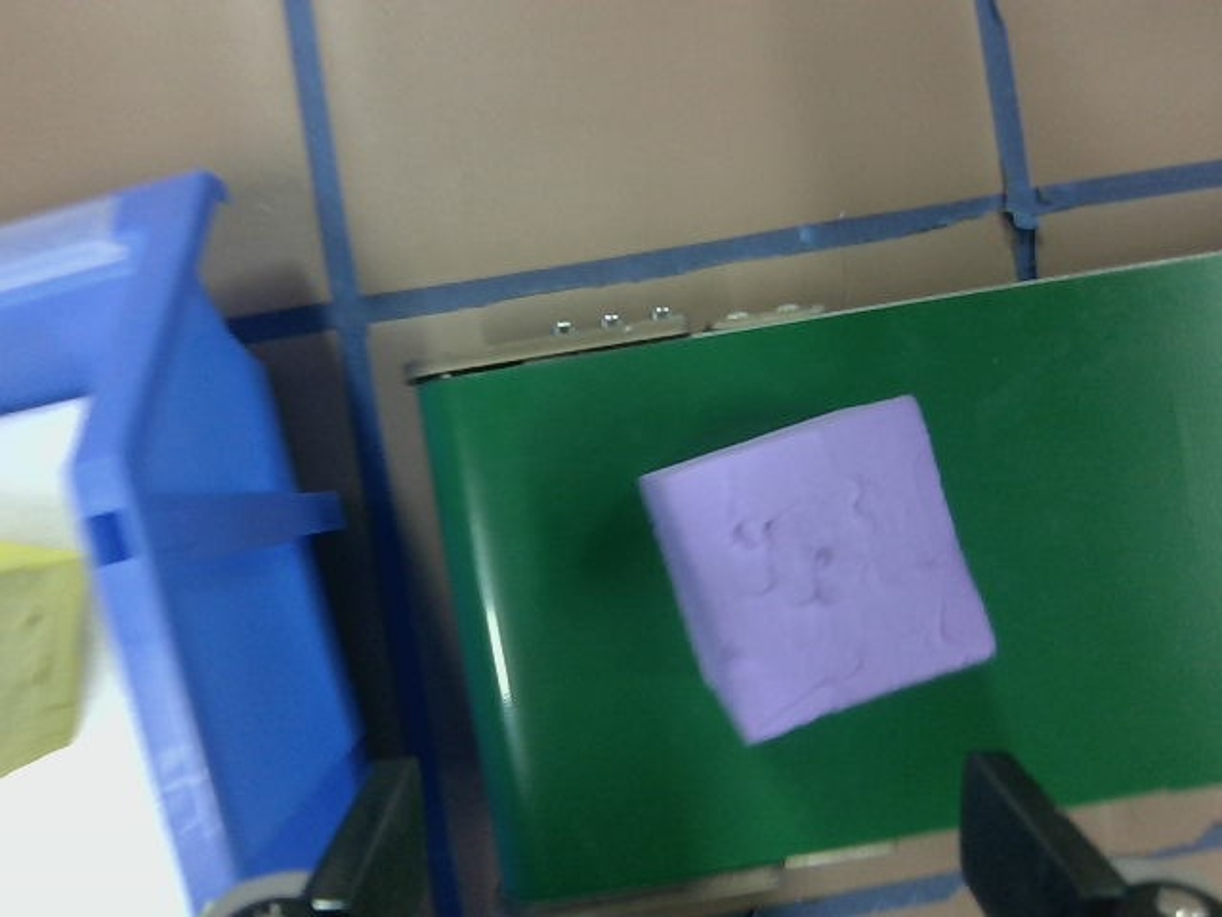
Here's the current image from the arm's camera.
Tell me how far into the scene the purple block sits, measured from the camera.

20.6 centimetres

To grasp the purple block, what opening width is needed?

6.8 centimetres

